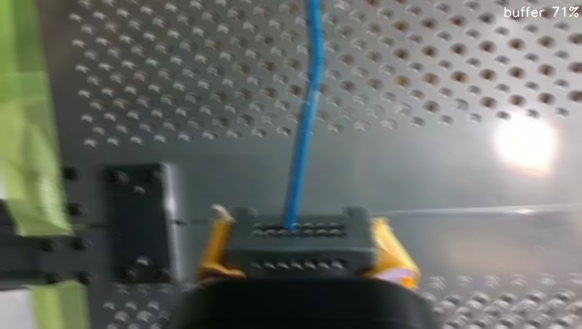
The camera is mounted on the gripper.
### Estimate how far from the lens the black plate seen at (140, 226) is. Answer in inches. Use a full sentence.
The camera is separated from the black plate seen at (140, 226) by 13 in.

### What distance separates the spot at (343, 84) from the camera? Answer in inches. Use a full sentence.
From where the picture was taken, the spot at (343, 84) is about 12 in away.

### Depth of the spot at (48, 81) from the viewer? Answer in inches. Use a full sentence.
By my estimate, the spot at (48, 81) is 13 in from the camera.

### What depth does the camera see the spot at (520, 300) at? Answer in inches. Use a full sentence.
The camera sees the spot at (520, 300) at a depth of 12 in.

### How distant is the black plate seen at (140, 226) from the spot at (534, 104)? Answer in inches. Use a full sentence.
The actual distance between the spot at (534, 104) and the black plate seen at (140, 226) is close to 12 in.

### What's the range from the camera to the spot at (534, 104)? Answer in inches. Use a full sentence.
Seen from the camera, the spot at (534, 104) lies at a depth of 12 in.

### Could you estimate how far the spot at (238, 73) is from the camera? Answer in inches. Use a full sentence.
The spot at (238, 73) has a depth from the camera of 13 in.

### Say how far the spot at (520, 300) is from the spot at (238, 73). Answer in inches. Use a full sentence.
Measured point to point, the spot at (520, 300) and the spot at (238, 73) are 11 in apart.

